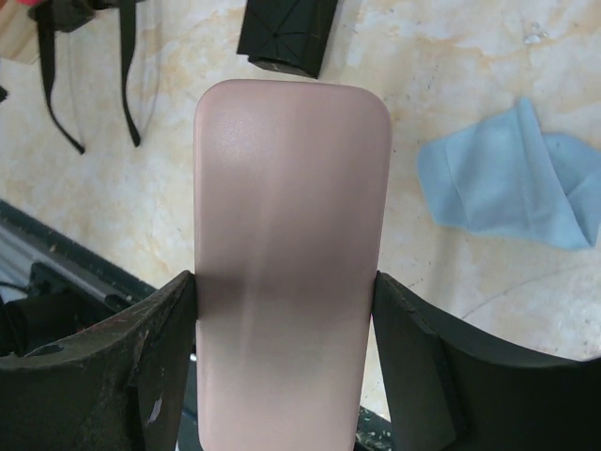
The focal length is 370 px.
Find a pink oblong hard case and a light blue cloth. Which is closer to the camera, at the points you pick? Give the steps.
Pink oblong hard case: at (293, 155), depth ≈ 12.6 cm
Light blue cloth: at (500, 178), depth ≈ 21.5 cm
Compare the depths: 12.6 < 21.5
Answer: pink oblong hard case
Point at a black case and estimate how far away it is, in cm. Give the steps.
Pixel: (285, 33)
Opposite edges: (242, 25), (327, 39)
Span in pixels = sqrt((327 - 242)^2 + (39 - 25)^2) = 86 px
Real span ≈ 6.0 cm
Distance = focal length * real span / span in pixels = 370 * 6.0 / 86 = 25.8 cm
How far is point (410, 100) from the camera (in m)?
0.243
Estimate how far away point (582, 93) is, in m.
0.198
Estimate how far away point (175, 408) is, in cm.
10.3
